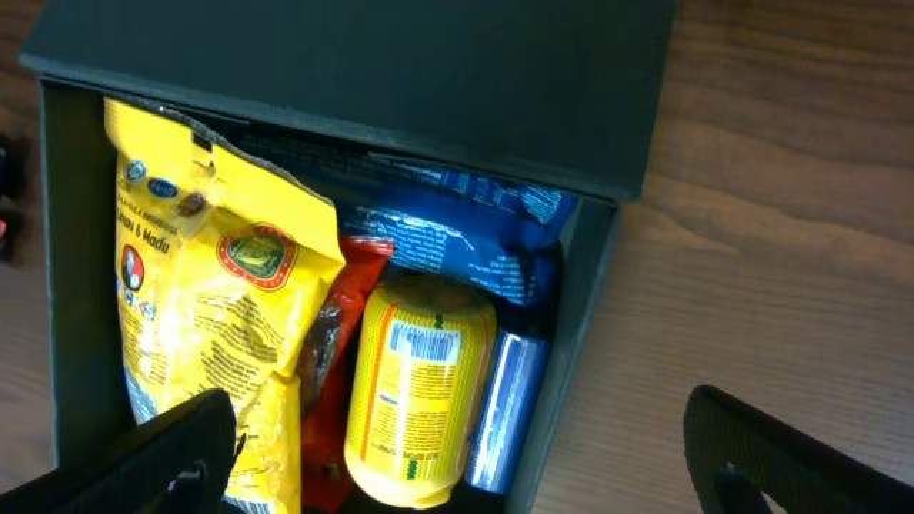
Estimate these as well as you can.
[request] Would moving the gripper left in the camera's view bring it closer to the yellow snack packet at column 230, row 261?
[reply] Yes.
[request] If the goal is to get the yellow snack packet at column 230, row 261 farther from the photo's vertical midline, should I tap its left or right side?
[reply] Right.
